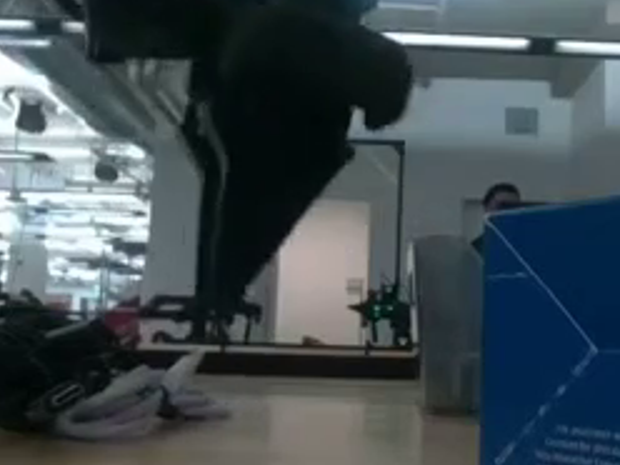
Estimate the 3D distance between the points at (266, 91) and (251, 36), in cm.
5.1
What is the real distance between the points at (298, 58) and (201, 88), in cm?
14.9
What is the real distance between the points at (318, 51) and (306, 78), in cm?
1.0
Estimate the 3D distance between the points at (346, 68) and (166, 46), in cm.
11.3
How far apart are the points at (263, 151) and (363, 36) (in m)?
0.073
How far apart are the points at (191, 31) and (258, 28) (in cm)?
7.3
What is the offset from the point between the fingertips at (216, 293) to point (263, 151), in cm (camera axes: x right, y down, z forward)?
2.3, -5.7, -2.3
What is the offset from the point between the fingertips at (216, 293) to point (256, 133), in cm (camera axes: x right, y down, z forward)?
2.2, -6.3, -3.1
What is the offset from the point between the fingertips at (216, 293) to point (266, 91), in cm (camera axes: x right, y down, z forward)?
2.6, -7.8, -3.6
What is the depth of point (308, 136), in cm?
30.5
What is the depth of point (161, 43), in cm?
33.8
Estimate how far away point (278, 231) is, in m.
0.324
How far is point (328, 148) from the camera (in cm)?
31.0
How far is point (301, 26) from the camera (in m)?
0.262
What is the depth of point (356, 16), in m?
0.351
